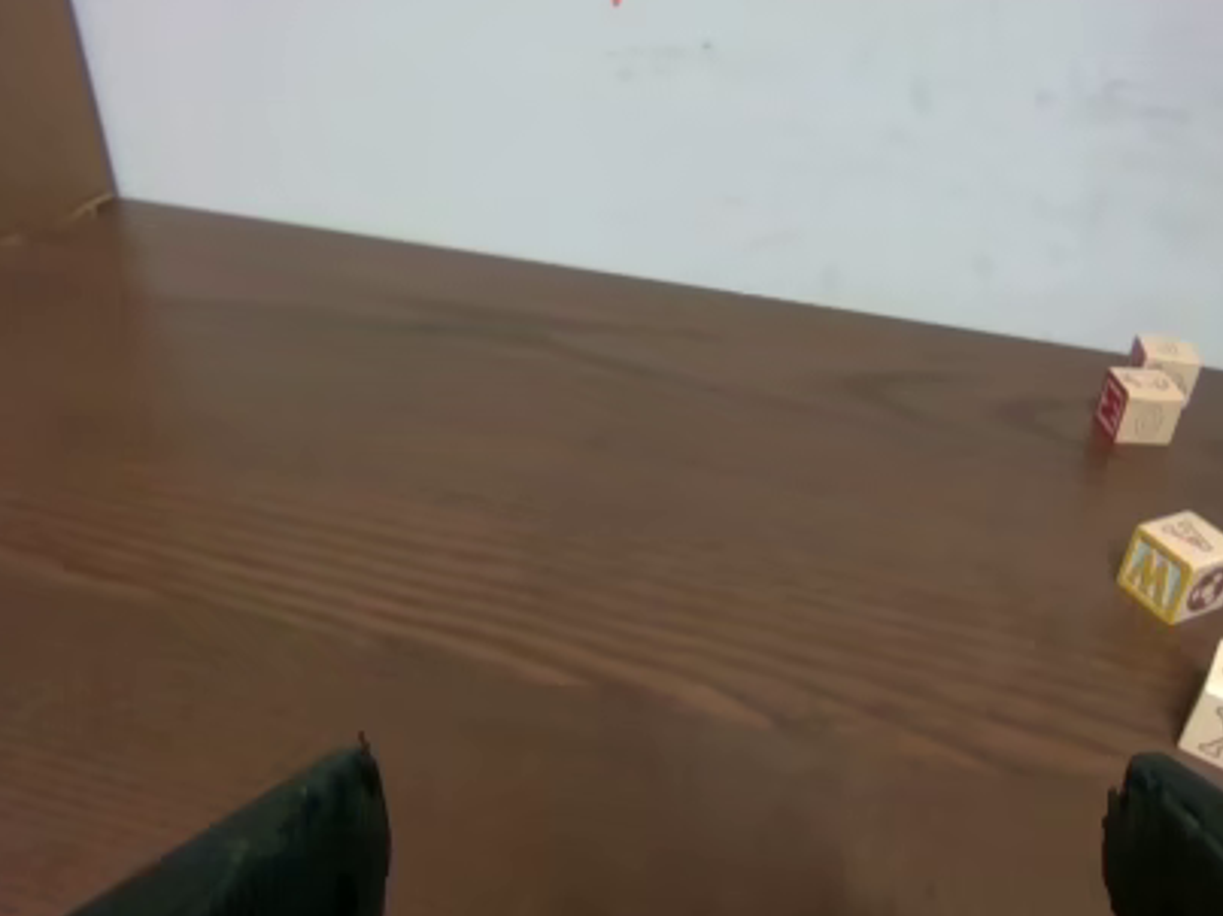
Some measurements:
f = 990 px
Query: Determine the physical width of the red-sided block located at [1136, 404]. I need it in millimeters. Not visible? Then just say 'n/a'.
Result: 40
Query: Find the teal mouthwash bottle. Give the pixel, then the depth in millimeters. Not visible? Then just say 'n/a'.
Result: n/a
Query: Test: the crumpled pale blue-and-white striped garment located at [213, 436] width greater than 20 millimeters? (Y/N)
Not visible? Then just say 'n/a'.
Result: n/a
Query: Locate the yellow-faced block and estimate the distance from the camera (millimeters). Not visible? Then just say 'n/a'.
Result: [1178, 565], 374 millimeters
